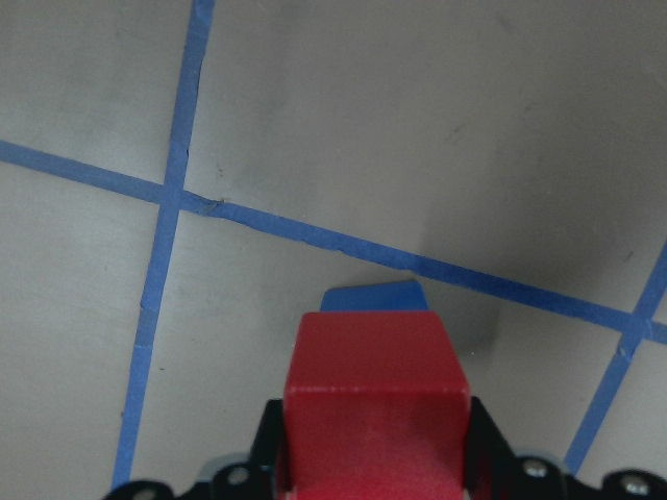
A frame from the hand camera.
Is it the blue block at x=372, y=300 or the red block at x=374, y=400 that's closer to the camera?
the red block
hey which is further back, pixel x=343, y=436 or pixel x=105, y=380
pixel x=105, y=380
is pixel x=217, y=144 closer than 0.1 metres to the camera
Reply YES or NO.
NO
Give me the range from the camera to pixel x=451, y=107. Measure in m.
0.217 metres
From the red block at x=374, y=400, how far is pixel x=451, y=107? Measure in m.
0.142 metres
